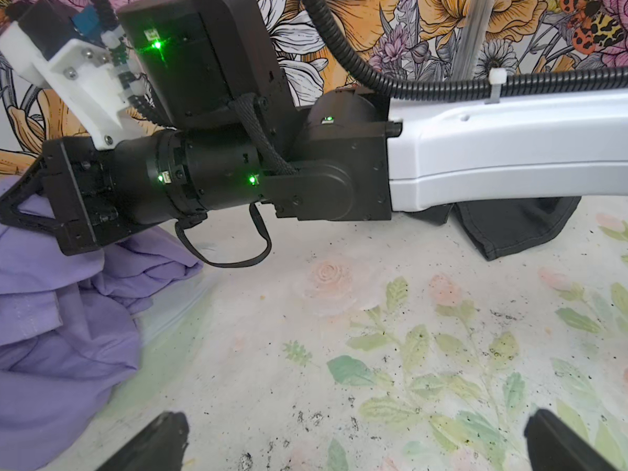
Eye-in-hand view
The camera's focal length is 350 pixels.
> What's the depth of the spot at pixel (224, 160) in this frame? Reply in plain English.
Its depth is about 23.5 centimeters.
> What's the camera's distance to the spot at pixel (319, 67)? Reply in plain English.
The camera is 69.6 centimeters from the spot at pixel (319, 67).
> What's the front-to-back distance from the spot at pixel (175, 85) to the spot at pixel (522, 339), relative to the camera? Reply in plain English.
Something like 19.0 centimeters.
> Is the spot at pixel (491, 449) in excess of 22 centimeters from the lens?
Yep
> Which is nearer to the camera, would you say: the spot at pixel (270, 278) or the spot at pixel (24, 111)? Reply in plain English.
The spot at pixel (270, 278) is nearer the lens.
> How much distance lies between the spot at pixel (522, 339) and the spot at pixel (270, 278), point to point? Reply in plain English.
Estimated: 31.4 centimeters.
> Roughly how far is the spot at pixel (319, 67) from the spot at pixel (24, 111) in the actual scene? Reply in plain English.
46.0 centimeters
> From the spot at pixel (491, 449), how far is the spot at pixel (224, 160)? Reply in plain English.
Straight line: 33.2 centimeters.
